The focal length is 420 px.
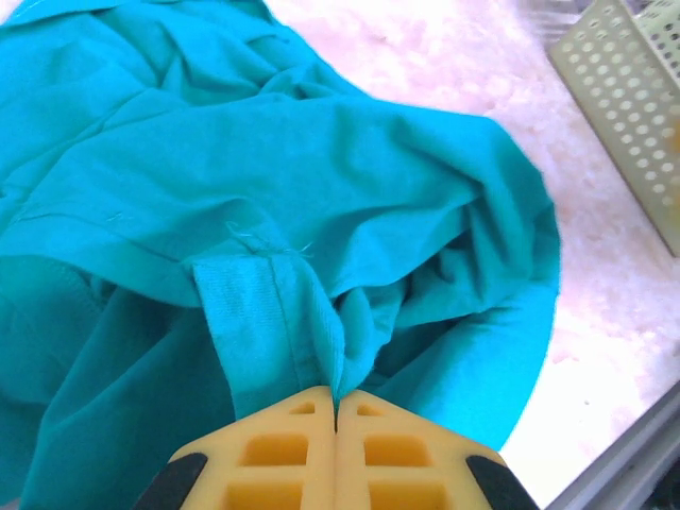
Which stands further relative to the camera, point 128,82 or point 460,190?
point 128,82

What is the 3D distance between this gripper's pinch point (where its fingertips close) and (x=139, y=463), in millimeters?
71

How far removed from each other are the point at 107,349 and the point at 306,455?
0.097 metres

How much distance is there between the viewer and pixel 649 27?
53.5cm

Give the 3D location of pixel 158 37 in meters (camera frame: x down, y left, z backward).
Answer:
(-0.124, 0.098, -0.233)

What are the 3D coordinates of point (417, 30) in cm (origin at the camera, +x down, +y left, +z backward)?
(-20.9, -7.7, -37.9)

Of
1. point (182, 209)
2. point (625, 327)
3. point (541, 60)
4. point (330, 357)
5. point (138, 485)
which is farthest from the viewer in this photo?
point (541, 60)

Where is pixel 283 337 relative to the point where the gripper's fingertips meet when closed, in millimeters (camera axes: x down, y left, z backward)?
(-16, 12, -4)

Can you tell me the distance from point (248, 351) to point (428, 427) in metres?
0.044

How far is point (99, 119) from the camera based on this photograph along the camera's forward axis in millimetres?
186

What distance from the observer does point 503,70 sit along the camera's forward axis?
41.9 centimetres

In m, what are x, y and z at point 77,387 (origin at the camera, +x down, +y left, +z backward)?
(0.040, 0.080, -0.130)

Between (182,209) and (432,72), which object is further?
(432,72)

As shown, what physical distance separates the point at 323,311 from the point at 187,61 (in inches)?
7.82

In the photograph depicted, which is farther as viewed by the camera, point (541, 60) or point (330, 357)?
point (541, 60)

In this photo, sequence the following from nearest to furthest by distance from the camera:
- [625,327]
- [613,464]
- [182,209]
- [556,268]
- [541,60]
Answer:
[182,209] < [556,268] < [613,464] < [625,327] < [541,60]

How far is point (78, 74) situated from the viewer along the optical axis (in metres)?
0.199

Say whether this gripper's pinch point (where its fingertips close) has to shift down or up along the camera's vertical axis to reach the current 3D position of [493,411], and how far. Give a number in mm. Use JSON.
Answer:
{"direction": "down", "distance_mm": 24}

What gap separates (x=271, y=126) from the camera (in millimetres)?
156

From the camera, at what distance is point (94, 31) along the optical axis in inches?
8.74

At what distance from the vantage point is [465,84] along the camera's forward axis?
0.380 m

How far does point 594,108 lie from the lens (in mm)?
445

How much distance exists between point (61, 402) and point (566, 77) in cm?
53.8

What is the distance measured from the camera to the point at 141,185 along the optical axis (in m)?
0.148

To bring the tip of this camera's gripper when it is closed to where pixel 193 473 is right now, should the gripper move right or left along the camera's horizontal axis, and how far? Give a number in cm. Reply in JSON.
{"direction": "left", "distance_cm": 2.1}

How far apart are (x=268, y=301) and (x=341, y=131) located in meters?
0.085

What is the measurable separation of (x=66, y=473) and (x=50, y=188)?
0.093 meters
